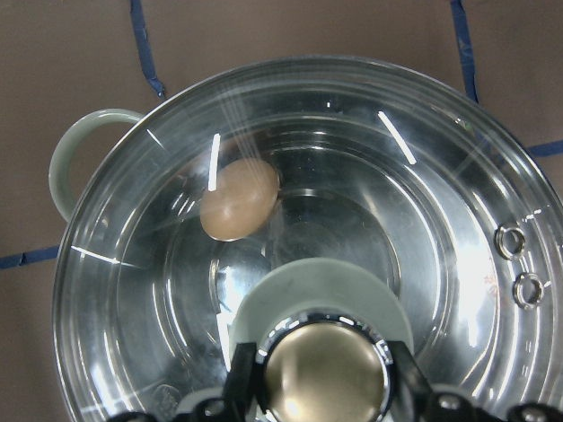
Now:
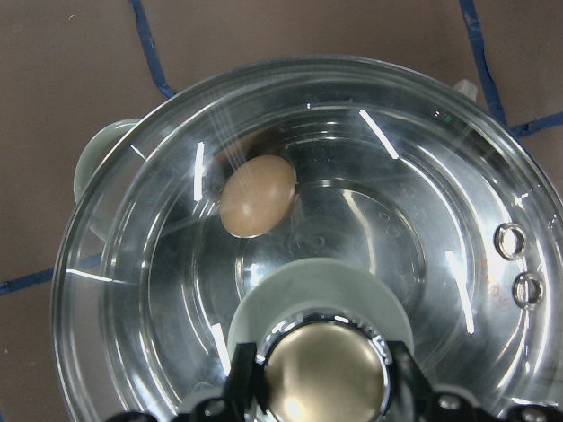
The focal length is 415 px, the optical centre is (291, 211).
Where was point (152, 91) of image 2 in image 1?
[140, 82]
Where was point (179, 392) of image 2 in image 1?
[139, 393]
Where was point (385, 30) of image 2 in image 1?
[381, 46]
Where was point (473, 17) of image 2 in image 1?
[467, 43]
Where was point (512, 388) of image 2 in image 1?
hidden
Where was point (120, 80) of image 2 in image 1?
[109, 68]
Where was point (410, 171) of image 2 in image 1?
[392, 188]
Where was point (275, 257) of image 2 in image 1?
[251, 262]
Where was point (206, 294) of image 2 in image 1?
[177, 295]
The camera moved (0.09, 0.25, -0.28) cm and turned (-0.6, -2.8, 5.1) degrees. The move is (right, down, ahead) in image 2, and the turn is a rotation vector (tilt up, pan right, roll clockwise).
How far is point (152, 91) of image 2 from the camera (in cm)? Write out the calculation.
Match in image 1: (140, 82)
Lens distortion: small
With the camera's turn undone = (140, 82) rotated by (0.6, 2.8, -5.1) degrees = (151, 92)
Parallax in x = 151 - 152 = -1 px, too small to triangulate
Depth ~ 33.4 cm
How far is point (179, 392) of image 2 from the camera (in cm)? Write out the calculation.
Match in image 1: (139, 393)
Lens distortion: small
With the camera's turn undone = (139, 393) rotated by (0.6, 2.8, -5.1) degrees = (178, 397)
Parallax in y = 397 - 392 = 5 px, too small to triangulate
Depth ~ 23.1 cm
